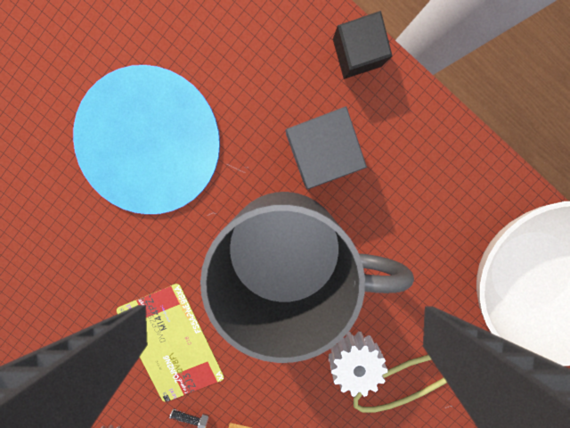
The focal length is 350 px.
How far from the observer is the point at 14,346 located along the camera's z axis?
27.4cm

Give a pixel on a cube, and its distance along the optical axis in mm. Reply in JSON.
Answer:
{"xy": [326, 148], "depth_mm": 211}

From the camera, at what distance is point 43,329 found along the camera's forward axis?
27.1cm

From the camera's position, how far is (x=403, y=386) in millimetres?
276

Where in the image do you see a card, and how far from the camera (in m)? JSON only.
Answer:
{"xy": [175, 345], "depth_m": 0.271}

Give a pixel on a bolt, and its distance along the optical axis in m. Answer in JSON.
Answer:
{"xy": [190, 418], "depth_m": 0.272}

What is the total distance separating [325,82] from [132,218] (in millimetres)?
171

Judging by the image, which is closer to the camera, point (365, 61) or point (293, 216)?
point (365, 61)

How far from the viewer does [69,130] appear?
24.9 cm

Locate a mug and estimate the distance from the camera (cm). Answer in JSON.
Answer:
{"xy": [289, 279], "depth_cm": 25.9}

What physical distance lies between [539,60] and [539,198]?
2.684 feet

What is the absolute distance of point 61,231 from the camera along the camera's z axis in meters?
0.260

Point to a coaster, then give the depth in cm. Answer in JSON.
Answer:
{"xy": [146, 139], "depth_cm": 24.5}

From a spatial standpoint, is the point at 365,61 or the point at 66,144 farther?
the point at 66,144

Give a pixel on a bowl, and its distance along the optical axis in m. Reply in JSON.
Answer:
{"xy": [530, 282], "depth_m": 0.258}

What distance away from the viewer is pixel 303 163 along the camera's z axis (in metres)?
0.212

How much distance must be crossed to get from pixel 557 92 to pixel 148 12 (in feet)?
3.267

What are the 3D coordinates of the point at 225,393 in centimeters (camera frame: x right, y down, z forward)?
(-4.7, 14.4, 27.8)

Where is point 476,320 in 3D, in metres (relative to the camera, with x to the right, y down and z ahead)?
(0.147, 0.082, 0.267)

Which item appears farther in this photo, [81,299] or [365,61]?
[81,299]

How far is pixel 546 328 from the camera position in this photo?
0.253m

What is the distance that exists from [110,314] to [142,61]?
0.621 ft

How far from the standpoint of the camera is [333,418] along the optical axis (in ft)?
0.920
